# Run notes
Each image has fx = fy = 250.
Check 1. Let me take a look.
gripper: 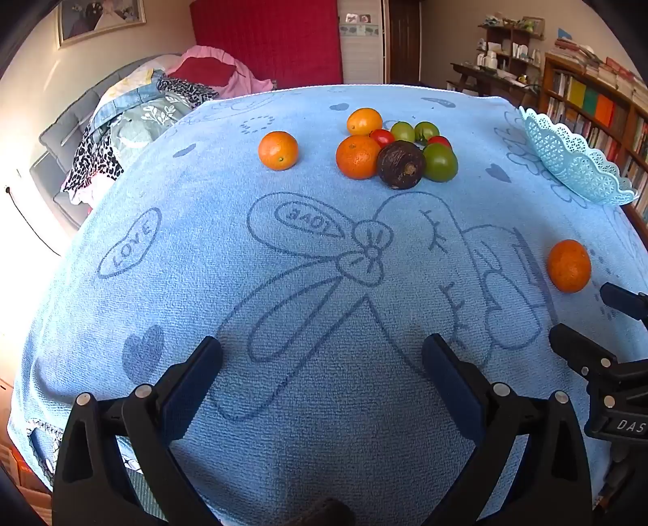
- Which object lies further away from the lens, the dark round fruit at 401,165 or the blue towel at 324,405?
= dark round fruit
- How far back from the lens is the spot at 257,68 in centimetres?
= 219.6
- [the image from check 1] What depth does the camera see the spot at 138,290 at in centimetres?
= 13.5
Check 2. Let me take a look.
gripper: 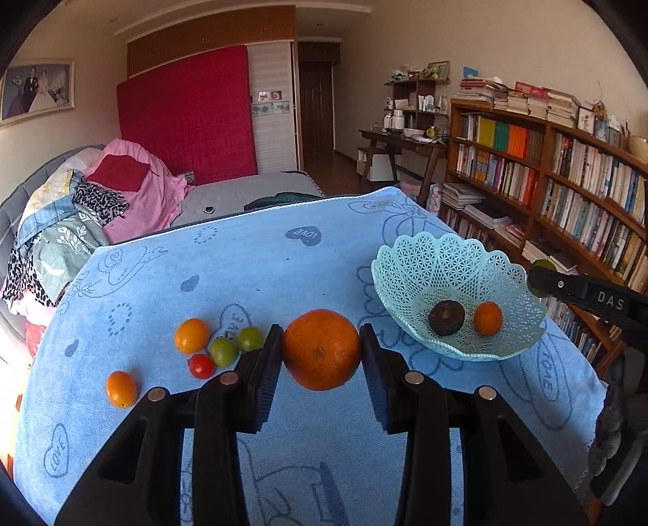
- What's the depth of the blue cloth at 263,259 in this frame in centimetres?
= 39.3
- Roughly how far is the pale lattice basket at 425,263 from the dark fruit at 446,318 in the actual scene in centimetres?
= 11.0
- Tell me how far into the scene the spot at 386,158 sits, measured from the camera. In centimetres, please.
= 267.0
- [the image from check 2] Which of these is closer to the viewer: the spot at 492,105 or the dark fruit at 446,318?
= dark fruit at 446,318
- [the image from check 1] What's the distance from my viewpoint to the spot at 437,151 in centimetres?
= 17.7
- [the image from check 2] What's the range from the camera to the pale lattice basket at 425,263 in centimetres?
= 32.9
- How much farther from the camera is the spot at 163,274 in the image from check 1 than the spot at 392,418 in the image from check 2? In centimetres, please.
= 7.8
